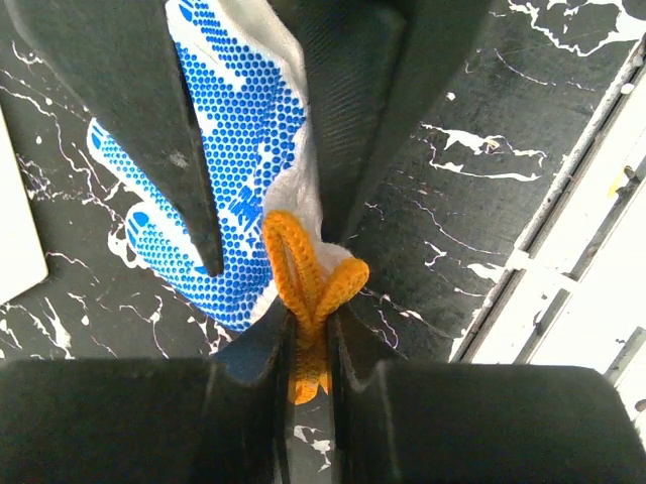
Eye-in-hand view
In three-dimensional space, how far apart are the surface at (352, 115) and the surface at (106, 37)? Reply in plain English.
Answer: It's about 6.0 centimeters.
In three-dimensional space, how far apart are the surface at (119, 70) and the surface at (437, 277)? Reply in plain English.
Answer: It's about 14.6 centimeters.
In three-dimensional space, how far apart are the surface at (496, 21) and the surface at (39, 326)? Reply in plain English.
Answer: It's about 32.0 centimeters.
which one closer to camera, the surface at (327, 267) or the surface at (119, 70)? Reply in plain English.
Answer: It looks like the surface at (119, 70) is nearer.
